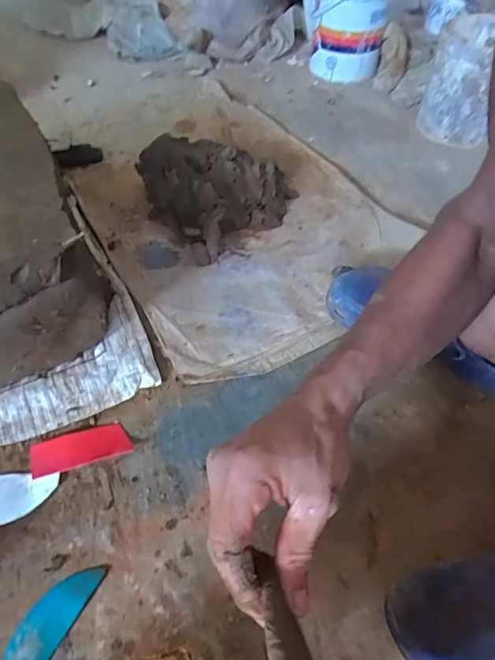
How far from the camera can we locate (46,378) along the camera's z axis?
58.2cm

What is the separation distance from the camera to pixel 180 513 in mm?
485

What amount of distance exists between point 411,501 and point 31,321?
0.447m

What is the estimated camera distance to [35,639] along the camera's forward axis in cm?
40.9

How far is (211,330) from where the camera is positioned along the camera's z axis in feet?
2.068

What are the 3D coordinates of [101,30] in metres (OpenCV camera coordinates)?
(-0.404, -0.828, 1.278)

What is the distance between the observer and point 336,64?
1033 mm

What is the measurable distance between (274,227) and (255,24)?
0.673 meters

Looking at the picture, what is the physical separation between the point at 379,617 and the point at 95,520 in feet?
0.960

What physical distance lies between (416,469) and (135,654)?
12.99 inches

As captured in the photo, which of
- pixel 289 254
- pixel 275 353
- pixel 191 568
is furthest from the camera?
pixel 289 254

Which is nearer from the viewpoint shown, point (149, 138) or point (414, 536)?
point (414, 536)

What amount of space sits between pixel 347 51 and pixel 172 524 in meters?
1.015

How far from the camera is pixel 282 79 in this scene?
109.2 centimetres

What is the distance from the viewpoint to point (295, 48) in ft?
3.866

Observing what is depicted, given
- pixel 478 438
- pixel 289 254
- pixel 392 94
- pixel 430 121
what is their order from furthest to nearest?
pixel 392 94 → pixel 430 121 → pixel 289 254 → pixel 478 438

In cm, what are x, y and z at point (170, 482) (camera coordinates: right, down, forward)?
(-8.4, 16.6, 50.4)

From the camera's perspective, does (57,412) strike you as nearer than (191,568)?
No

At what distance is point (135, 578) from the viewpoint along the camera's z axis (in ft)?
1.463

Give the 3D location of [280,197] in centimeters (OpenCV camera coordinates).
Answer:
(5.6, -22.3, 77.6)

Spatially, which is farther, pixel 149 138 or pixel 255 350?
pixel 149 138

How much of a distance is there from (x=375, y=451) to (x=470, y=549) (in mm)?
128

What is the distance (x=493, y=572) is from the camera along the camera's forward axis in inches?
15.56
